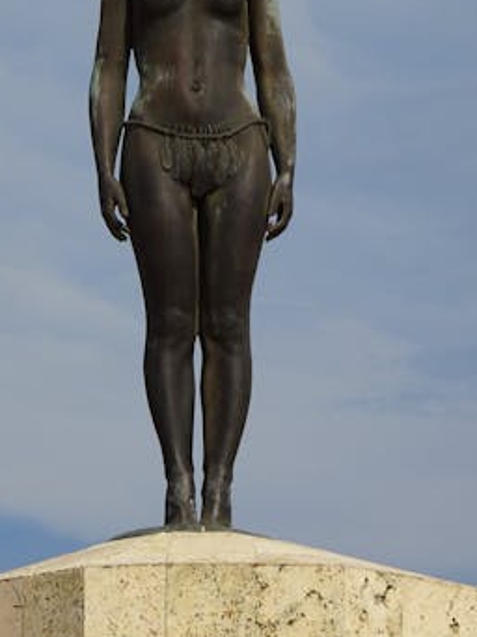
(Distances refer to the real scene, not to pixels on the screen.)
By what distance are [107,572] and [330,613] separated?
1159mm

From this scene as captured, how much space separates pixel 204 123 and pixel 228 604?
9.57ft

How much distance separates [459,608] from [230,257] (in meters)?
2.35

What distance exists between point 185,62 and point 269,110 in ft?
1.88

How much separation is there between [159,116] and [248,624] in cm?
311

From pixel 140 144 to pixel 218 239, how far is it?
690mm

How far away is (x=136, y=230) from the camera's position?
17251mm

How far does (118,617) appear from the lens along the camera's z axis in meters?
15.8

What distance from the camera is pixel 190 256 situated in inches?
678

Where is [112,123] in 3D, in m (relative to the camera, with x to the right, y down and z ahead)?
(-0.71, -1.10, 17.44)

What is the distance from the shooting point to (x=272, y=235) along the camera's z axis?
17.5m

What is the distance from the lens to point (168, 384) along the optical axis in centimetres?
1709

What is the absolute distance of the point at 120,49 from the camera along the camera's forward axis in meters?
17.5

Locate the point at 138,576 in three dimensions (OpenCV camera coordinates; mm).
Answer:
(-509, 1317, 15831)

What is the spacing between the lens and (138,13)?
17.4 m

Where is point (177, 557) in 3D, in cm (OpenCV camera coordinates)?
(-31, 124, 1600)

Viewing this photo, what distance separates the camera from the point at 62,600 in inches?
628

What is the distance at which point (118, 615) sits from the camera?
1578 cm
